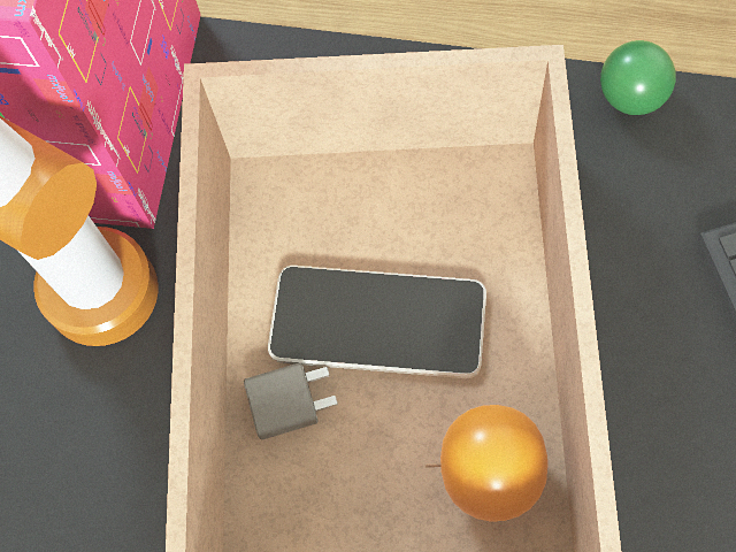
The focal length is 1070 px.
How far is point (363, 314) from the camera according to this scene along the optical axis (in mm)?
780

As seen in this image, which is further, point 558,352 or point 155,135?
point 155,135

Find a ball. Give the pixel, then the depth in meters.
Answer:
[637,77], 0.793 meters

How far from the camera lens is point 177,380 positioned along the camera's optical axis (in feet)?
2.153

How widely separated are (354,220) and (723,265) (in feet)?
0.905

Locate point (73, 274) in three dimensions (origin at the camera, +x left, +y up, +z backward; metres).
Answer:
(0.194, 0.001, -0.711)

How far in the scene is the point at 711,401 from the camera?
753 mm

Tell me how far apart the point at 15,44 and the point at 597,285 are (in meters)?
0.433

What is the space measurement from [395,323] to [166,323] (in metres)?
0.170

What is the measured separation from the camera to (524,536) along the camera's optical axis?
28.49 inches

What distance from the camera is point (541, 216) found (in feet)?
2.646

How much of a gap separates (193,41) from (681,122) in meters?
0.399

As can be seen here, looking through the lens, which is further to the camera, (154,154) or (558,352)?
(154,154)

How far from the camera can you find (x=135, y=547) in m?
0.740

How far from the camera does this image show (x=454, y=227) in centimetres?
81.1

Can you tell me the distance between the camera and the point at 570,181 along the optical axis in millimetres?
690

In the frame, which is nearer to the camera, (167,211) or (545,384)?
(545,384)

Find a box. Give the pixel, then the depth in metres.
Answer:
[85,83], 0.662 metres

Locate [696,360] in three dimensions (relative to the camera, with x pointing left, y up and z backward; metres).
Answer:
(-0.237, -0.061, -0.764)

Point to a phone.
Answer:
[378, 321]
